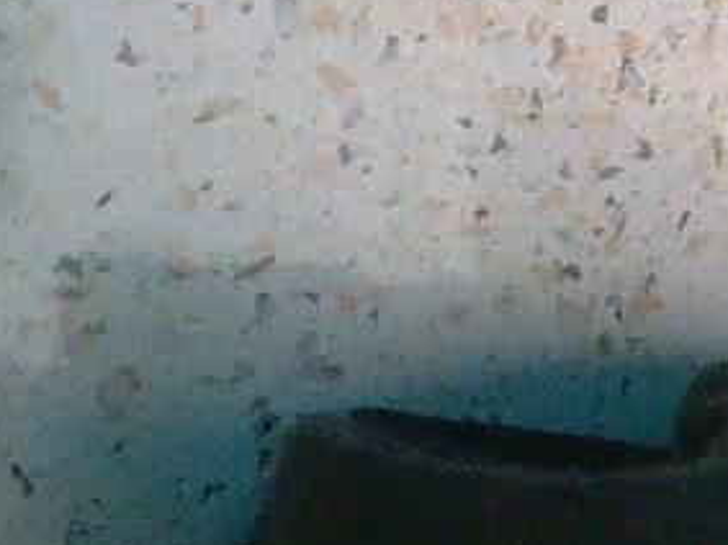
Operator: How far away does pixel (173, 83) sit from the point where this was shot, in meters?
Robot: About 0.085 m.
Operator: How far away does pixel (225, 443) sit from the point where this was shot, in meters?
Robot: About 0.091 m.
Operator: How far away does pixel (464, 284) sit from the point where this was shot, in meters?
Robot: About 0.101 m.
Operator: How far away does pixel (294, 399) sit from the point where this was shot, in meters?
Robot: About 0.094 m.
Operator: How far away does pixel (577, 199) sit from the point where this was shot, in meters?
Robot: About 0.105 m.
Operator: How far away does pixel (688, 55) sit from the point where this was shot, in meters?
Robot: About 0.110 m.
